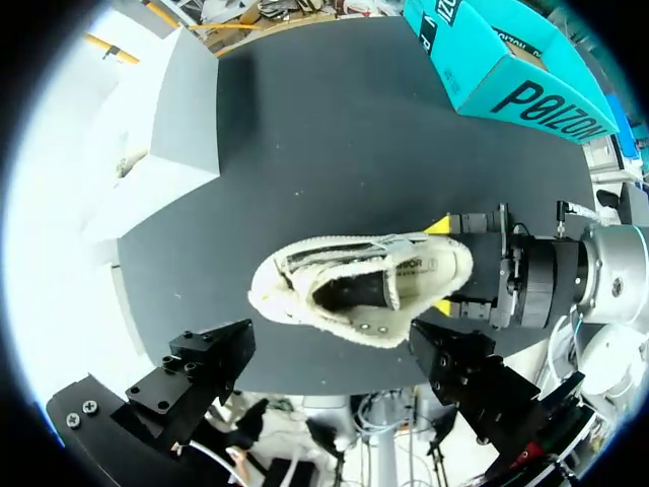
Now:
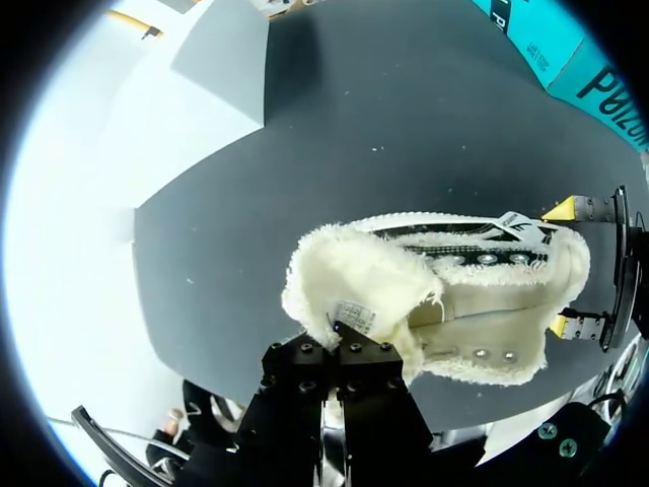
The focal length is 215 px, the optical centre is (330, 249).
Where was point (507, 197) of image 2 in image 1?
[397, 217]
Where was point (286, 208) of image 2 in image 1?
[242, 239]
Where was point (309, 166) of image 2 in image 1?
[254, 209]
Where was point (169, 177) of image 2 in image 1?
[148, 213]
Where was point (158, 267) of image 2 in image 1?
[147, 287]
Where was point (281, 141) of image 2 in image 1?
[233, 188]
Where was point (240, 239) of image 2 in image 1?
[213, 262]
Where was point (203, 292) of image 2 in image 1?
[189, 303]
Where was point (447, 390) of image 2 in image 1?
[371, 356]
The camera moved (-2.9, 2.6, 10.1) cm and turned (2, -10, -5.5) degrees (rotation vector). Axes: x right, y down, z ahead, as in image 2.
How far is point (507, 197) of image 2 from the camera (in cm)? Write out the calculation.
Same point in image 1: (397, 217)
Lens distortion: too large to triangulate
Depth by eye ≈ 14.1 cm
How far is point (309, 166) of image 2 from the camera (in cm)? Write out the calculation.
Same point in image 1: (254, 209)
Lens distortion: small
With the camera's turn undone = (254, 209) rotated by (-2, 10, 5.5) degrees = (298, 213)
Shift in y = 213 - 166 = 47 px
Pixels from centre = 213 - 249 = -36 px
Depth = (focal length · move down - pixels from centre · move ahead) / shift = (215 · 2.6 - (-36) · 10.1) / 47 = (559 - (-363.6)) / 47 = 922.6 / 47 = 19.6 cm
